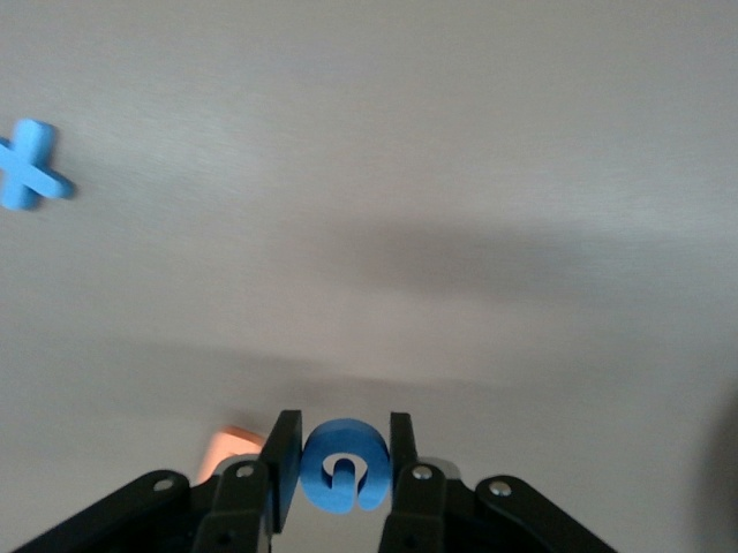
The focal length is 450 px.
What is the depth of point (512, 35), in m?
0.18
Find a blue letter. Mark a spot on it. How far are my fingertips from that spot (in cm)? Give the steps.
Where the fingertips would meet: pixel (344, 450), depth ≈ 16.4 cm
Blue letter: pixel (340, 467), depth ≈ 14.6 cm
Forward = object depth − fingertip depth = 14.6 − 16.4 = -1.8 cm
Right of the fingertips ≈ 0.0 cm
Down from the fingertips ≈ -0.1 cm
Total distance = √(forward² + right² + down²) = √((-1.8)² + 0.0² + (-0.1)²) = 1.8 cm
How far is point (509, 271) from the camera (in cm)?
20.0
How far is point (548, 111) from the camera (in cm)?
18.9
